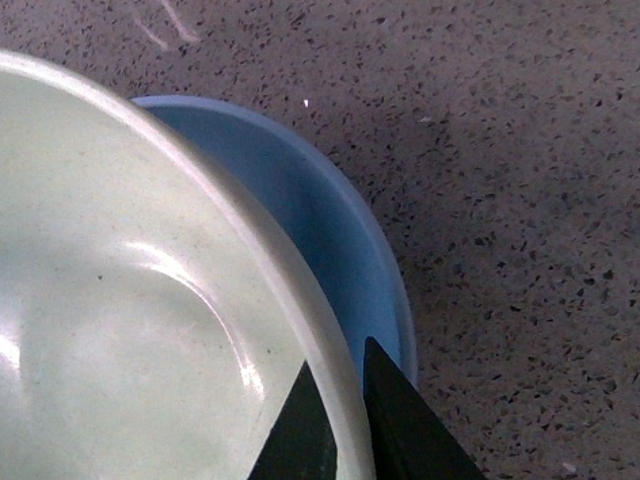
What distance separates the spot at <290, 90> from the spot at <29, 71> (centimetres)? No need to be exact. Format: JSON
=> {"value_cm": 13}
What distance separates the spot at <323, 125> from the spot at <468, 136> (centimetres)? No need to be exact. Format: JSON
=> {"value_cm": 5}
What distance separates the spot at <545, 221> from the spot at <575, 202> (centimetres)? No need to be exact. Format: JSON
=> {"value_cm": 1}
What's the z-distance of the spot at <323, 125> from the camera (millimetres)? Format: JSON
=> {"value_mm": 189}
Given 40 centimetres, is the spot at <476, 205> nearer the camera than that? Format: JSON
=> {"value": true}
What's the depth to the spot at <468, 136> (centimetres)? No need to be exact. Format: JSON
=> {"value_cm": 18}
